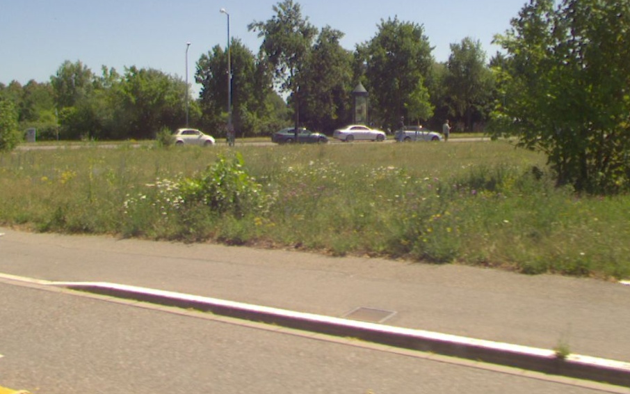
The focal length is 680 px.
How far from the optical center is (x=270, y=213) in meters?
9.56

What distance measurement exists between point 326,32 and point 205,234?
43.8m

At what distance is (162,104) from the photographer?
240ft

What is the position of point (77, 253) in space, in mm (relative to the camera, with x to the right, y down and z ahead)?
(-2889, 655, 8372)

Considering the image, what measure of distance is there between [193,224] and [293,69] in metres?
43.4

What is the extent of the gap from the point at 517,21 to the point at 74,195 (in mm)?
8874

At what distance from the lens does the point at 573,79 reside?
1200cm

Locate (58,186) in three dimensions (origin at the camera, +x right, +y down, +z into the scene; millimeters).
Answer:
(-5548, -226, 14739)

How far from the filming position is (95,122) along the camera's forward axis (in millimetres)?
78642

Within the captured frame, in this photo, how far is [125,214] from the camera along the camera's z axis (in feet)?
32.7

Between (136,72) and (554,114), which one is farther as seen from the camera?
(136,72)

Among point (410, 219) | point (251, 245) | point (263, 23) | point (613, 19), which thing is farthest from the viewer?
point (263, 23)

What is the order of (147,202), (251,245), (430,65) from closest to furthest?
1. (251,245)
2. (147,202)
3. (430,65)

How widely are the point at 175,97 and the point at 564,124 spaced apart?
63998 millimetres

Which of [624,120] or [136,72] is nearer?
[624,120]

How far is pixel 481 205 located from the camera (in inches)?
407

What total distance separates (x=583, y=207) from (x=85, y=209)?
7019 mm

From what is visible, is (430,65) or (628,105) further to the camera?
(430,65)

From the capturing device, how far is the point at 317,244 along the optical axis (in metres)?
8.14

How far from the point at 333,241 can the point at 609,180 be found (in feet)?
23.4

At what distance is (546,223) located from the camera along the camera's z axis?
794cm

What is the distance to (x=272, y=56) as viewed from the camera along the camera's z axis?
52092 millimetres

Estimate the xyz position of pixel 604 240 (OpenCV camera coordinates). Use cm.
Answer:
(308, 43, 737)
